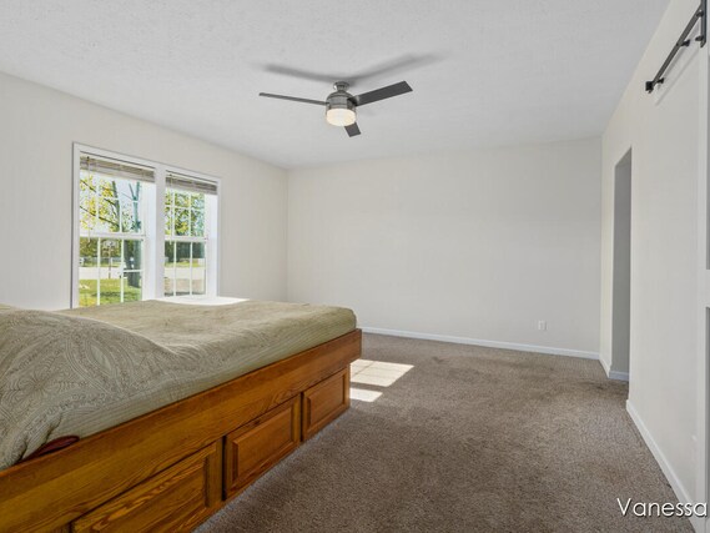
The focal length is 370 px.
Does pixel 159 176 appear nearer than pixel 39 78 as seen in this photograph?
No

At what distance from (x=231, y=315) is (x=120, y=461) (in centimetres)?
125

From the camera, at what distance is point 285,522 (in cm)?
162

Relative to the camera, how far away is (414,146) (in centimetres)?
477

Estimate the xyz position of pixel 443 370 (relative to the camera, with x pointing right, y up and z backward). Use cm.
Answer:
(90, -105, -379)

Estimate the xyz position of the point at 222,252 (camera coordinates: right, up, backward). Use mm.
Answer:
(-1736, 180, -4928)

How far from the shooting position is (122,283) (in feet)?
12.9

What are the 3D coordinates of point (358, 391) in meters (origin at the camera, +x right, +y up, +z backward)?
(0.03, -1.07, -3.21)

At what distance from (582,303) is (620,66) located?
2.56 m

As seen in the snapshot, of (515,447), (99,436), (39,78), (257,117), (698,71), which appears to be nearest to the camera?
(99,436)

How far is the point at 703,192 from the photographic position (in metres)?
1.41

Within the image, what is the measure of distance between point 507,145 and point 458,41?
8.12 feet

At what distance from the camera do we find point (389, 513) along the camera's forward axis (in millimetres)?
1681

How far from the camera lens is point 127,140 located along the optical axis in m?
3.79

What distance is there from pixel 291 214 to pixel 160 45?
3.65 meters

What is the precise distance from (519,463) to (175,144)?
4.47 m

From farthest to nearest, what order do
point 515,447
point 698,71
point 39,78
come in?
point 39,78
point 515,447
point 698,71

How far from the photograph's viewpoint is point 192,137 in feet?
14.7

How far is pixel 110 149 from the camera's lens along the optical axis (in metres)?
3.64

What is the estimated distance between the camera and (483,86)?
305 cm

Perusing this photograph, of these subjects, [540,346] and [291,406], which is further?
[540,346]

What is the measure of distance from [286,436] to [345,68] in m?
2.54

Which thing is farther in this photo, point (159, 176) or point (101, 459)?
point (159, 176)
